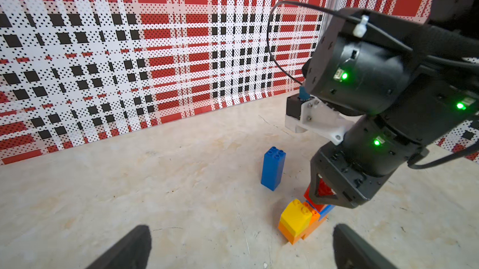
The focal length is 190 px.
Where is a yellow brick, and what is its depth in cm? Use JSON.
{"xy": [296, 216], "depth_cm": 28.0}
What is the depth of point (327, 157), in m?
0.209
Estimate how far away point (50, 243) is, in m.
0.296
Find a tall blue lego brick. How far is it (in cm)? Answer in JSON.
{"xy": [275, 156], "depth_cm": 36.0}
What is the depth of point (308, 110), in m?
0.256
